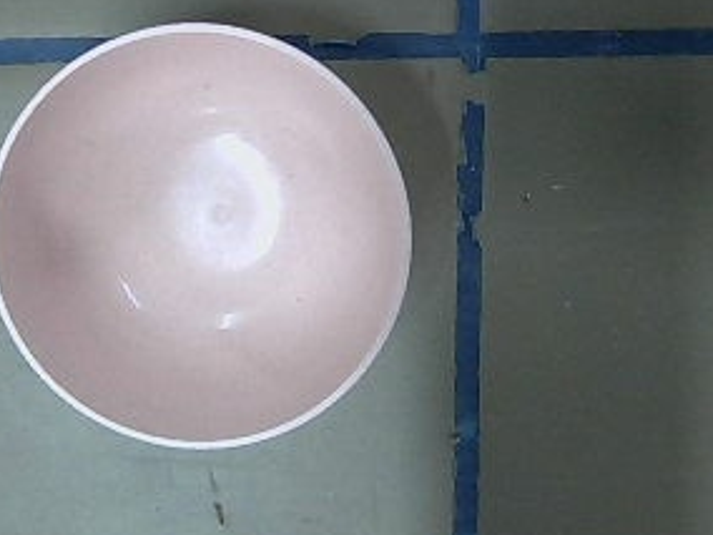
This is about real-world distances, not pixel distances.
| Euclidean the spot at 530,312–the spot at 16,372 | 21.4 centimeters |
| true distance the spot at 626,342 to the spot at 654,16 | 12.9 centimeters |
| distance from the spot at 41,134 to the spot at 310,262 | 11.7 centimeters |
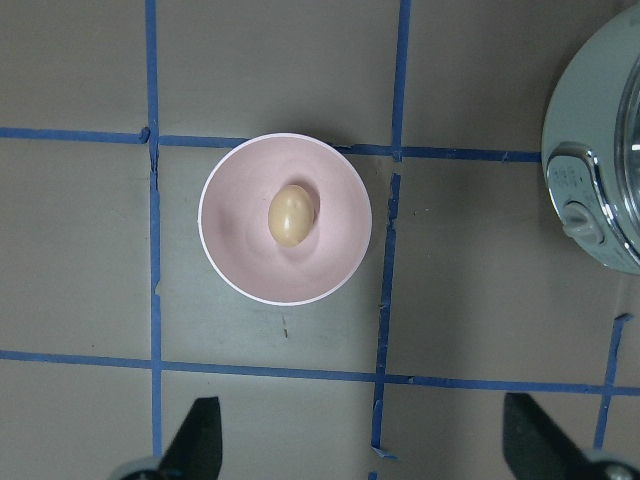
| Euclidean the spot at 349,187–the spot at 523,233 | 18.6 centimeters |
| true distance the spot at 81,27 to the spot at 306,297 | 33.3 centimeters |
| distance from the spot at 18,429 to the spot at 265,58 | 48.8 centimeters |
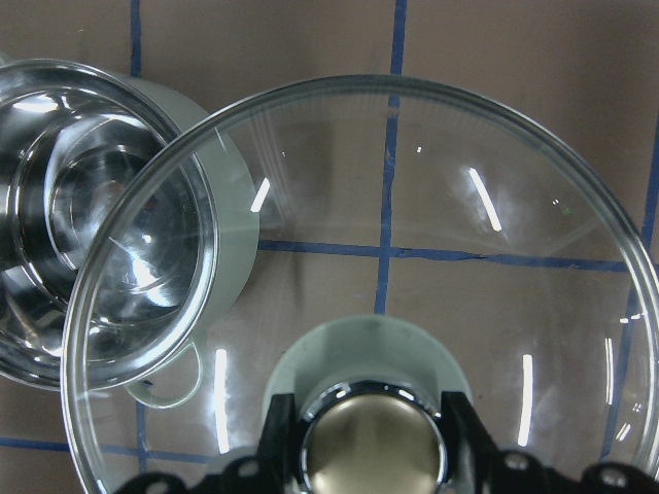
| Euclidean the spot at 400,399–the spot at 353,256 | 32.3 centimeters |
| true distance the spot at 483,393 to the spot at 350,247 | 19.5 centimeters |
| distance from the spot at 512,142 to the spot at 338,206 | 26.8 centimeters |
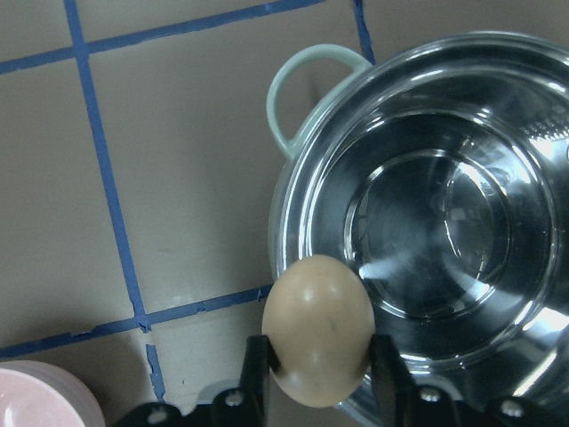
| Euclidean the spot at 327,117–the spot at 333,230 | 10.6 centimeters |
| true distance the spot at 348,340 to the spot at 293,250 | 9.3 centimeters |
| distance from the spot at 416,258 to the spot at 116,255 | 25.3 centimeters |
